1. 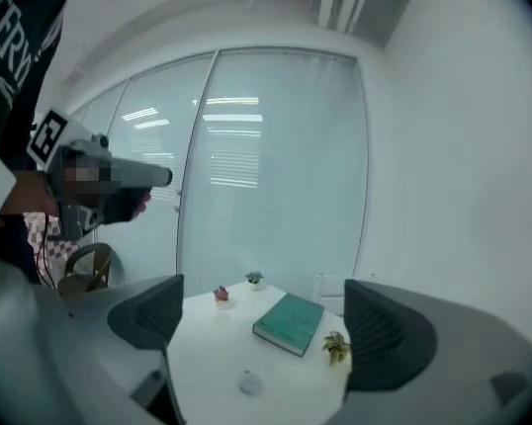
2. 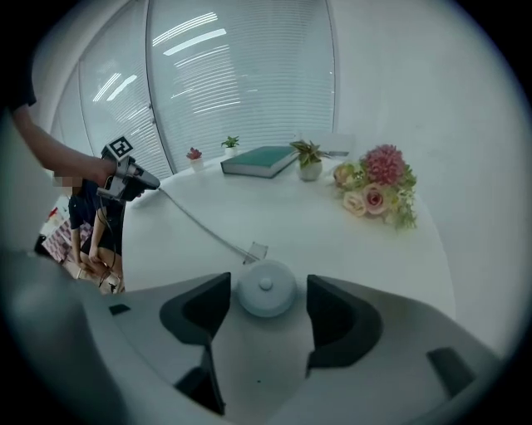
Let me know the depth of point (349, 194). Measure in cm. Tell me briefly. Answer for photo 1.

Approximately 76.1 cm.

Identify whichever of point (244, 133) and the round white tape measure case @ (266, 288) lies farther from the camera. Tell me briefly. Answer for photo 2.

Point (244, 133) is further away.

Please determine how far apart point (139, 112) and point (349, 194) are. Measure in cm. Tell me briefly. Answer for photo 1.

Looks like 168.1 cm.

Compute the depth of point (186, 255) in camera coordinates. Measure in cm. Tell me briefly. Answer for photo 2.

Roughly 14.2 cm.

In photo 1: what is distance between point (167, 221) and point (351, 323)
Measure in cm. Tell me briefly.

About 100.9 cm apart.

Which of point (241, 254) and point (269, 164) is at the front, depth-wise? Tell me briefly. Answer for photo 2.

The nearer one is point (241, 254).

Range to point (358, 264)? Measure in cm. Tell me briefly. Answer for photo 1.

Depth: 75.3 cm.

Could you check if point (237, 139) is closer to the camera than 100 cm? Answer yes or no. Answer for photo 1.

Yes.

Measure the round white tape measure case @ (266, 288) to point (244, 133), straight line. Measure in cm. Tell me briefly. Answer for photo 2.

Looks like 74.7 cm.

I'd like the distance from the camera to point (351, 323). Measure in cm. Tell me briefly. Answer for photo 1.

About 7.1 cm from the camera.

